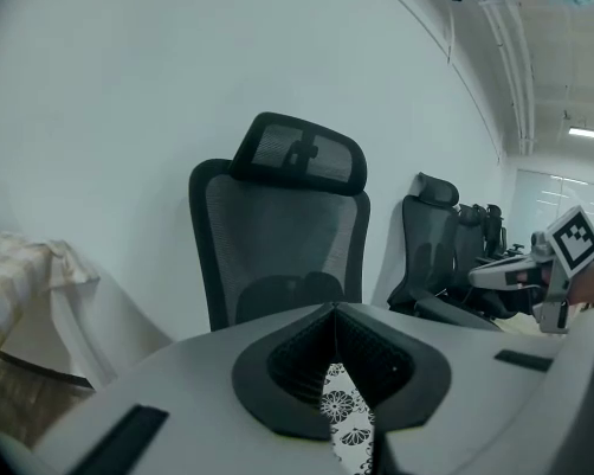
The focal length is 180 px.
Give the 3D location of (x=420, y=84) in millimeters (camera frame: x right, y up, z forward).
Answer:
(628, 813, 602)

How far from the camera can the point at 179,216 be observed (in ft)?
1.496

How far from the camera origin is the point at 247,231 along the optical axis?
0.429m

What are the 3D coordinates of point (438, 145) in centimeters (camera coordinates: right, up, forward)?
(85.3, 56.0, 79.2)

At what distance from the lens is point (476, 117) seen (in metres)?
0.937

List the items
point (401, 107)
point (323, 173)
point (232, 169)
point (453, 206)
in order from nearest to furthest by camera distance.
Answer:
point (232, 169) → point (323, 173) → point (401, 107) → point (453, 206)

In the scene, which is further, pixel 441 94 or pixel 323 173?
pixel 441 94

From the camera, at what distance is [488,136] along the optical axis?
1.151 m

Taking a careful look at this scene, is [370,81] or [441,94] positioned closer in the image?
[370,81]

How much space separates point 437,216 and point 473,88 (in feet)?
5.013

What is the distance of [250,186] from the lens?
426mm

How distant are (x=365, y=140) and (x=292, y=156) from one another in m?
0.368

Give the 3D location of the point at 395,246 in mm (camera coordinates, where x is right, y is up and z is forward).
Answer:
(530, -61, 878)

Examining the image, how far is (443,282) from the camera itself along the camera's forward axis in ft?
2.794

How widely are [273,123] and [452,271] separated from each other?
1240mm

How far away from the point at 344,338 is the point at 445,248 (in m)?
1.104

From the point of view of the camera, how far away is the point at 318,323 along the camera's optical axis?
94 millimetres

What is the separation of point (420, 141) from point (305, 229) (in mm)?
823

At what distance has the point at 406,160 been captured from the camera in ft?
2.361

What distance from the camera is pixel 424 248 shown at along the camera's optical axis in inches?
30.73

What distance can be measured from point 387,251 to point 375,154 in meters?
0.505

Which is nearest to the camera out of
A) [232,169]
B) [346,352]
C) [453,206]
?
[346,352]

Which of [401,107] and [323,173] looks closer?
[323,173]
